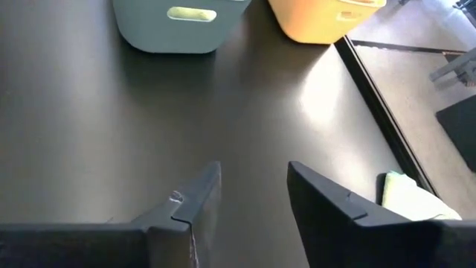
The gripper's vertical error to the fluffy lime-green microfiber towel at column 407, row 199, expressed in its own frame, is 17 cm down.
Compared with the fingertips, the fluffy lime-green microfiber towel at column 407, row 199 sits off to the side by 25 cm right.
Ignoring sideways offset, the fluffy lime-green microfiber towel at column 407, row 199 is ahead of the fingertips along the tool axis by 22 cm.
